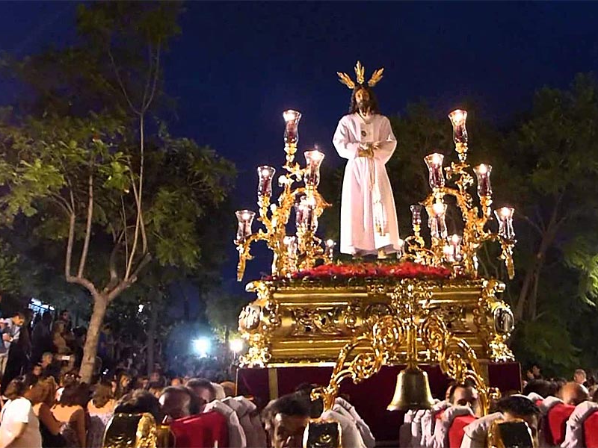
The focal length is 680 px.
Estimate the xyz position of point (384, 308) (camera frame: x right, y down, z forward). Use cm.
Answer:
(86, 85, 681)

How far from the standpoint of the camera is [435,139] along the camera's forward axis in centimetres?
1661

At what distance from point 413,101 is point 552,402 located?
1421 cm

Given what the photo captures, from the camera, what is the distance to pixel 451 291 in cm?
688

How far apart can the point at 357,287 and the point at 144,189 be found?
8.56 metres

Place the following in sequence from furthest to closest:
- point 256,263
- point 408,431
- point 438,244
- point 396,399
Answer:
point 256,263 → point 438,244 → point 408,431 → point 396,399

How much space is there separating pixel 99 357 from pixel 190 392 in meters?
11.3

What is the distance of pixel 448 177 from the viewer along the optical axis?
29.2 feet

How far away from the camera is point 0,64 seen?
1344 centimetres

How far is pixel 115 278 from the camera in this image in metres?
13.5

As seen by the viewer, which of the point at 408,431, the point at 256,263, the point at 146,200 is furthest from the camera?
the point at 256,263

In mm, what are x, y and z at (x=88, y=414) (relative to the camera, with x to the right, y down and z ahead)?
(-2066, 1868, 6685)

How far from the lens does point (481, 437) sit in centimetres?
320

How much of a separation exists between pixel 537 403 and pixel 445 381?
6.10 ft

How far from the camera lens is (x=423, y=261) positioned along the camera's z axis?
8.85m

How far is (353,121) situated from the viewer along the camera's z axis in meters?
8.51

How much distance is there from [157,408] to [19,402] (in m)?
1.96

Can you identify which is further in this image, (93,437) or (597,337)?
(597,337)

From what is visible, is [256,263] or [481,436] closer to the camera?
[481,436]

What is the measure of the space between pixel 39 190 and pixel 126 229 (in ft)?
7.26

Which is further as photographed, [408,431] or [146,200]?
[146,200]

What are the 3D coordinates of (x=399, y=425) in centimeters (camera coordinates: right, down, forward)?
(95, 191, 640)

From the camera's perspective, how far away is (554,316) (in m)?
15.9
